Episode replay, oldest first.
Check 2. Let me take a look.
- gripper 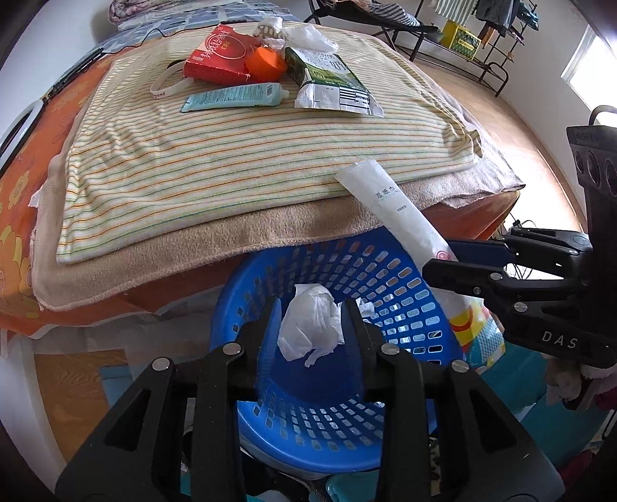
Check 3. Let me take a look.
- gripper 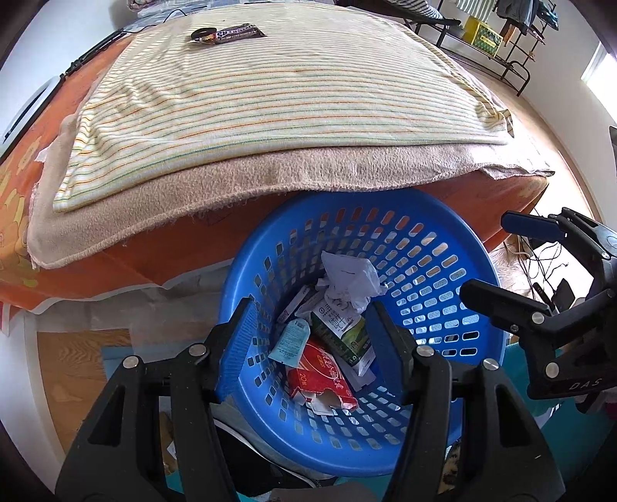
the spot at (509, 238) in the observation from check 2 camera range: 12.5 centimetres
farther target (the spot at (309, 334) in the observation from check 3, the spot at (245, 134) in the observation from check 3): the spot at (309, 334) in the observation from check 3
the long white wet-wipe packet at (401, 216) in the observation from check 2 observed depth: 14.9 centimetres
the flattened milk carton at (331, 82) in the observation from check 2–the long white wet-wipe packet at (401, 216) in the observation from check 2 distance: 15.0 centimetres
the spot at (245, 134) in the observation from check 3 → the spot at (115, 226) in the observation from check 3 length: 9.8 centimetres
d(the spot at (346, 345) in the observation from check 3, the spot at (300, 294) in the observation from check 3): 10.5 centimetres
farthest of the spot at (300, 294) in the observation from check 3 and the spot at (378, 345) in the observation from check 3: the spot at (300, 294) in the observation from check 3
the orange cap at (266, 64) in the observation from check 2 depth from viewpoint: 19.7 centimetres
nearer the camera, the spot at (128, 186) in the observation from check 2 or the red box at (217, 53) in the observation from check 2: the spot at (128, 186) in the observation from check 2
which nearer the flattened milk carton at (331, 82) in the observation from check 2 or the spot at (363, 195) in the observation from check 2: the spot at (363, 195) in the observation from check 2
